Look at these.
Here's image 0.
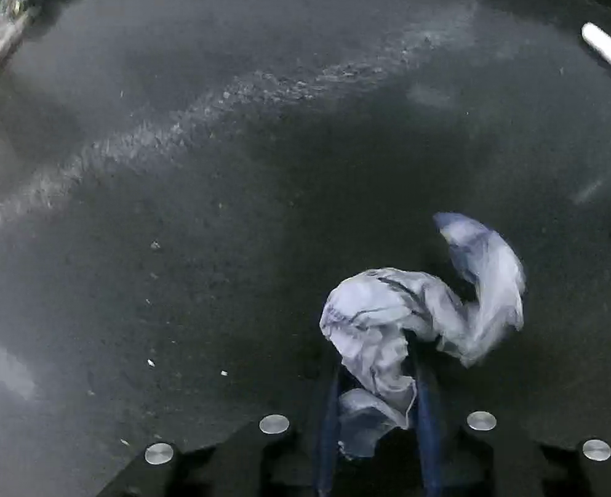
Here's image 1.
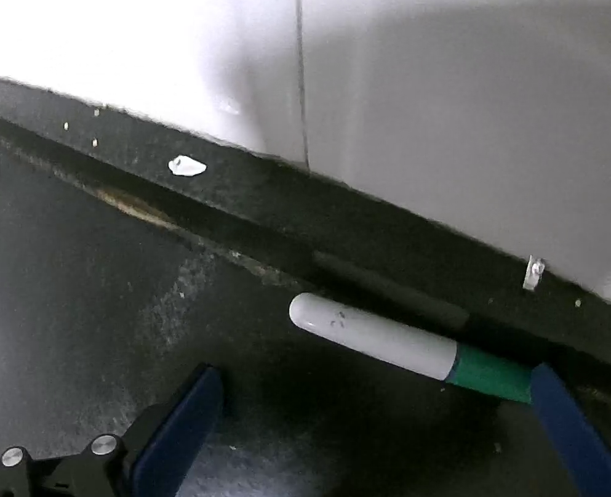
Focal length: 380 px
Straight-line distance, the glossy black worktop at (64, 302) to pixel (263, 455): 9.7 cm.
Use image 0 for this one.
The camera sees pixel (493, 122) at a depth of 16.5 cm.
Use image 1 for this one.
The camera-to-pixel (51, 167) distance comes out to 15.2 cm.
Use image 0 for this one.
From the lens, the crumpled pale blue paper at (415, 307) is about 11.3 cm away.
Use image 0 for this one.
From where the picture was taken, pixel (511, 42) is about 18.1 cm away.
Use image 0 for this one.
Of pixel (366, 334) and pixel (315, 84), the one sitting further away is pixel (315, 84).
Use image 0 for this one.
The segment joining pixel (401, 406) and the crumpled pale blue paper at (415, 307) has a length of 3.1 cm.
